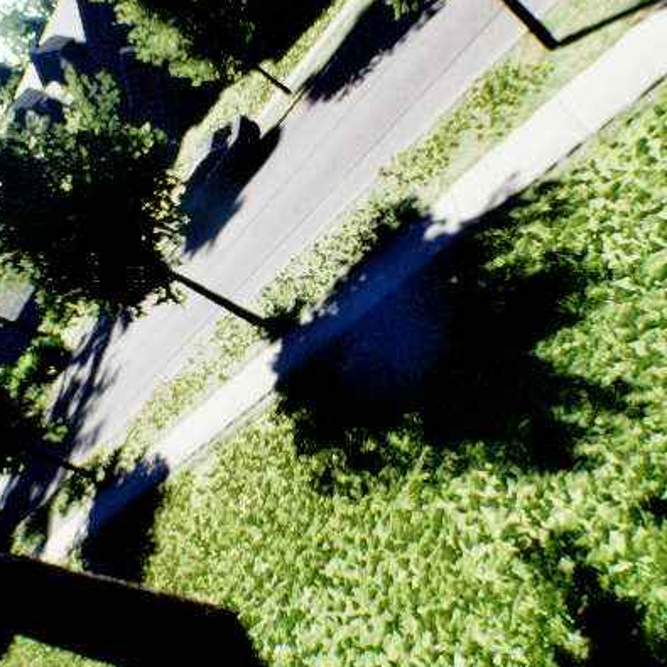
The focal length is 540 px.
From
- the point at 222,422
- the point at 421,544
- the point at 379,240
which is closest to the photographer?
the point at 421,544

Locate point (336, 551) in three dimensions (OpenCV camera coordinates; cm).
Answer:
(0, 219, 591)

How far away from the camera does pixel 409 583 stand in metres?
4.99

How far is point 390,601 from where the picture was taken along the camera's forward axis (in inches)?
200

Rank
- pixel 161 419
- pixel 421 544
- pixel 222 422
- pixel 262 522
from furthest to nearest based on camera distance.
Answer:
pixel 161 419 > pixel 222 422 > pixel 262 522 > pixel 421 544

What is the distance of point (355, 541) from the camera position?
5732 mm

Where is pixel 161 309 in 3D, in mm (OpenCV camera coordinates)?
(-6191, -903, 18881)

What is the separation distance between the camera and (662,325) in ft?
14.2

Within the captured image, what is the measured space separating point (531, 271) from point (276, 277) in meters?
6.46

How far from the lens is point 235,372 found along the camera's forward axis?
1085 centimetres

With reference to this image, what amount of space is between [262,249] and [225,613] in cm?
864

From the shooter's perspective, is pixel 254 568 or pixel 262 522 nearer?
pixel 254 568

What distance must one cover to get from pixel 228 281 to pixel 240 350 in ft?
12.5

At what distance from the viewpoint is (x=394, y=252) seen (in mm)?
8215

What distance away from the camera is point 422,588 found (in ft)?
15.9

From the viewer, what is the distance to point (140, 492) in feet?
39.1

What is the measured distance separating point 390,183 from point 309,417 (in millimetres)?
4273

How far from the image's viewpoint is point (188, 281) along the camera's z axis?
10231 mm

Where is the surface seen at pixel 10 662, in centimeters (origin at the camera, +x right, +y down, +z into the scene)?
(-746, 747, 1289)

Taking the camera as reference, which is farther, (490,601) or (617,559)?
(490,601)

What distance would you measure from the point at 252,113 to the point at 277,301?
1501 centimetres

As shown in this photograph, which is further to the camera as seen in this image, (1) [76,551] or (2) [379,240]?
(1) [76,551]

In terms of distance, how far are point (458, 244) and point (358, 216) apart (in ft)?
9.73
